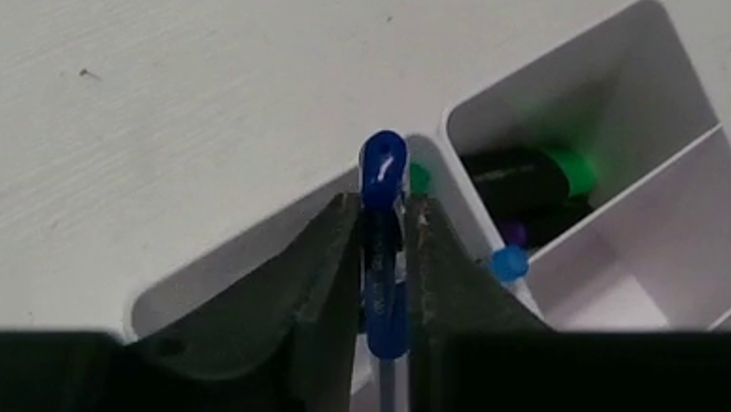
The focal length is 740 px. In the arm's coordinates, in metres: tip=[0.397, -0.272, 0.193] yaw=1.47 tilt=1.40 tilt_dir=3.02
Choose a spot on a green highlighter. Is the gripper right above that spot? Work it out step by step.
Green highlighter: at (550, 174)
Spot straight below the gripper: (384, 213)
Error right in the picture ~ 0.079 m
Error up in the picture ~ 0.072 m
Picture right, in the arm's axes = (cos(yaw), sin(yaw)) = (cos(1.47), sin(1.47)) = (0.101, 0.995)
Picture up, in the arm's axes = (-sin(yaw), cos(yaw)) = (-0.995, 0.101)
Move = error right * picture right + error up * picture up = 0.079 * (0.101, 0.995) + 0.072 * (-0.995, 0.101) = (-0.064, 0.086) m
New position = tip + move = (0.397, -0.272) + (-0.064, 0.086) = (0.333, -0.186) m
Distance to move = sqrt((-0.064)**2 + 0.086**2) = 0.107 m
Lined up (within 0.02 m)? 0.107 >= 0.02, so no
